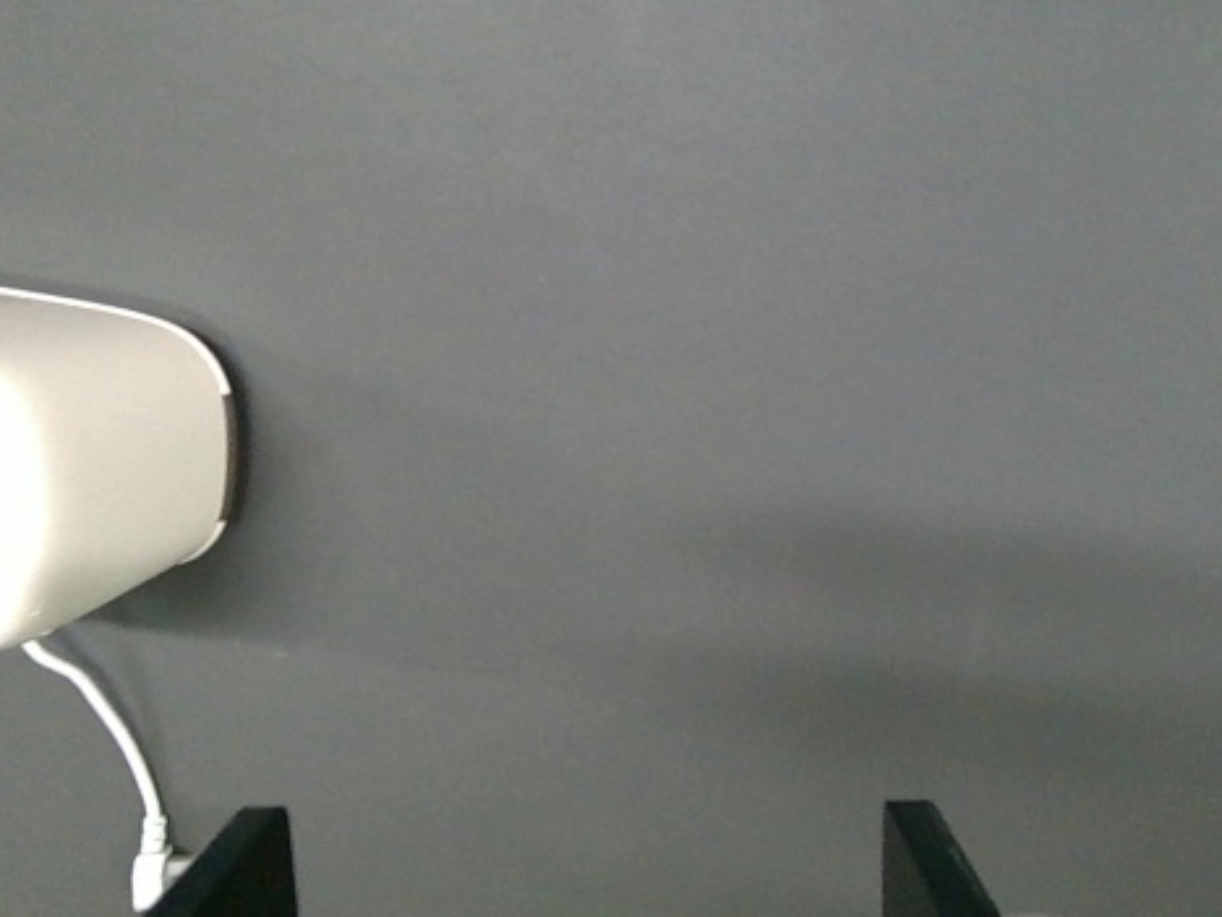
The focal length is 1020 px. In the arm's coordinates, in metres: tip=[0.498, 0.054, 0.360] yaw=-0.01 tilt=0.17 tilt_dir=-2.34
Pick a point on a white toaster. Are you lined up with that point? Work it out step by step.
White toaster: pixel (11, 466)
Where the gripper would land: (720, 457)
Error right in the picture ≈ -0.263 m
Error up in the picture ≈ 0.026 m
Picture right, in the arm's axes = (cos(yaw), sin(yaw)) = (cos(-0.01), sin(-0.01)) = (1.000, -0.010)
Picture up, in the arm's axes = (-sin(yaw), cos(yaw)) = (0.010, 1.000)
Move = error right × picture right + error up × picture up = -0.263 × (1.000, -0.010) + 0.026 × (0.010, 1.000) = (-0.263, 0.029) m
Goal = tip + move = (0.498, 0.054) + (-0.263, 0.029) = (0.235, 0.083) m
Distance to move = √((-0.263)² + 0.029²) = 0.265 m
Lined up (within 0.02 m)? 0.265 ≥ 0.02, so no
